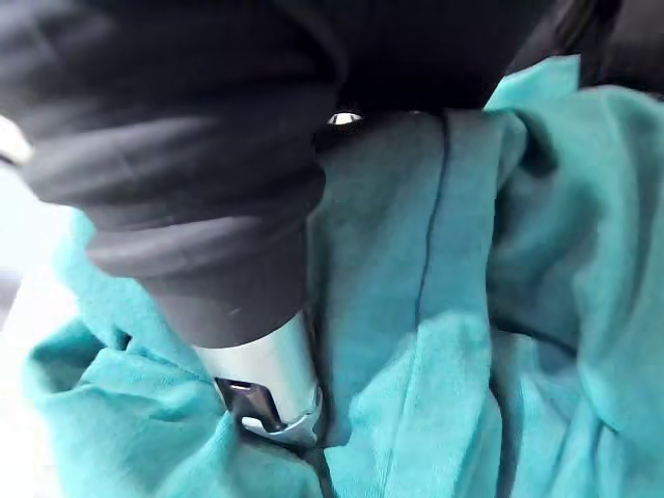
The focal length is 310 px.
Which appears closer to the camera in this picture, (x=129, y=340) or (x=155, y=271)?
(x=155, y=271)

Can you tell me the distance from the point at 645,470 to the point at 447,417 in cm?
5.3

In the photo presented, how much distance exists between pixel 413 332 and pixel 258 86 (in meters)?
0.066

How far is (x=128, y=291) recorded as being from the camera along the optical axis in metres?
0.085

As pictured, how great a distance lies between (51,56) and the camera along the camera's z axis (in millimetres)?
46

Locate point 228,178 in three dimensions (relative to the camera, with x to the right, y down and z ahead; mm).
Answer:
(-17, -15, 58)

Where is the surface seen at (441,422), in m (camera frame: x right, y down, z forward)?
(0.029, 0.040, 0.077)

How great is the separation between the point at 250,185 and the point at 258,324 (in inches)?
1.20

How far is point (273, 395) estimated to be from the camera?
0.254ft

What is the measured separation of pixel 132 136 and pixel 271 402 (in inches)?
2.54

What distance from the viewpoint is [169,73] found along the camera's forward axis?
51 mm

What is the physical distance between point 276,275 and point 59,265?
0.066 metres

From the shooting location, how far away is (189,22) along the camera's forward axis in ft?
0.156

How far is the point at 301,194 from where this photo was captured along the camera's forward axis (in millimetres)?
68

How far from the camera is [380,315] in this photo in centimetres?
8.2

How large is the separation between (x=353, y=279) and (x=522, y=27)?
0.248ft

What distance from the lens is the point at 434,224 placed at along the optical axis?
0.268 feet

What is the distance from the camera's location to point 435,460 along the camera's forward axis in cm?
7.6

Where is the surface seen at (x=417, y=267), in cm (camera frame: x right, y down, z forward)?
(2.5, 0.2, 8.2)
